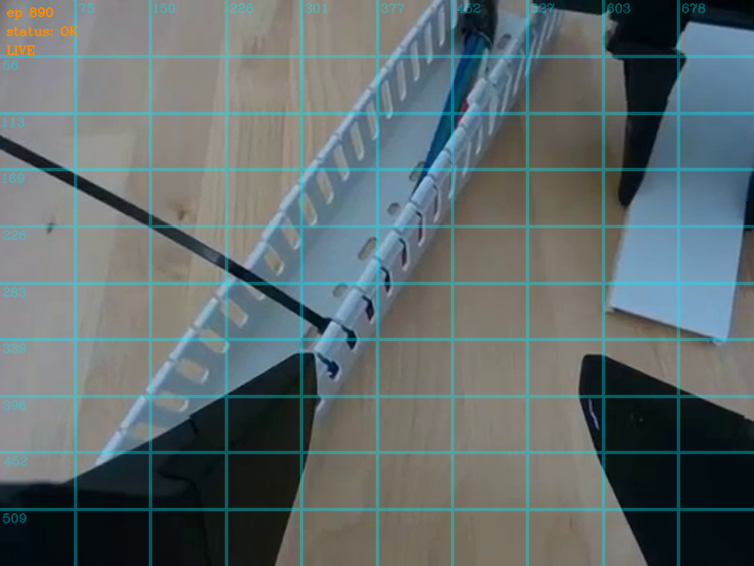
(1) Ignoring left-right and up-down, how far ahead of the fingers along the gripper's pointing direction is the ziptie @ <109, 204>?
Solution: approximately 174 millimetres
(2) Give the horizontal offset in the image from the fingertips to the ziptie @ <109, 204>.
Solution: 172 millimetres left
